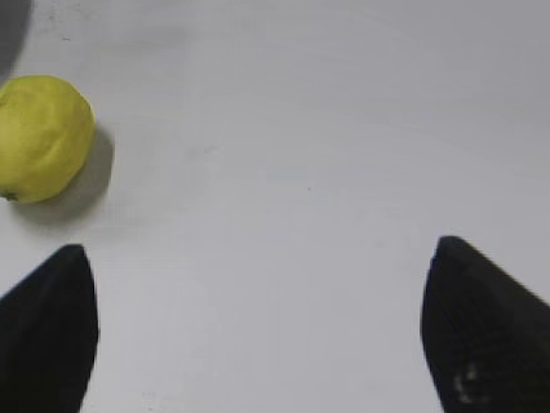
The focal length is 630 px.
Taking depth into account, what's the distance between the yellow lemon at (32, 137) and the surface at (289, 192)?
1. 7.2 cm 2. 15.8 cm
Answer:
2
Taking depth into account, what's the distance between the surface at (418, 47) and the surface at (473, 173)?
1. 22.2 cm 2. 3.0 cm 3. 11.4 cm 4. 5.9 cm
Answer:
3
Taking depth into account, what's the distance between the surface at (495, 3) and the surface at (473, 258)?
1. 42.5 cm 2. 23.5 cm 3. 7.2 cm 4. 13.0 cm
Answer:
1
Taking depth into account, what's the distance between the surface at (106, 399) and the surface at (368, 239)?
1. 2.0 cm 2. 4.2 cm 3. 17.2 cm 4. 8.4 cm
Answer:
3
